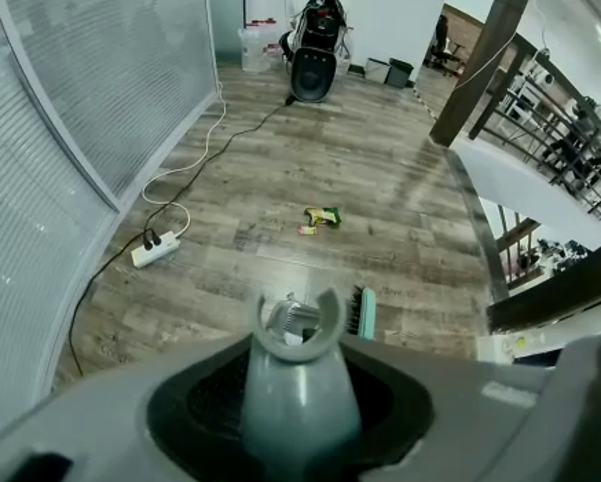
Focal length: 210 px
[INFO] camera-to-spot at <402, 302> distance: 86.6 cm
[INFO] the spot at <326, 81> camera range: 152.1 cm
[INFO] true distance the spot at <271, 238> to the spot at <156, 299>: 56.4 cm
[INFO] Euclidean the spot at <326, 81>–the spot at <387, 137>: 70.5 cm
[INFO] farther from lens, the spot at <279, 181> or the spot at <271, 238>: the spot at <279, 181>
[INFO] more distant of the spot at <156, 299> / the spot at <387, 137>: the spot at <387, 137>
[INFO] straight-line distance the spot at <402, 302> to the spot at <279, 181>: 85.3 cm
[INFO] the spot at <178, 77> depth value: 99.4 cm
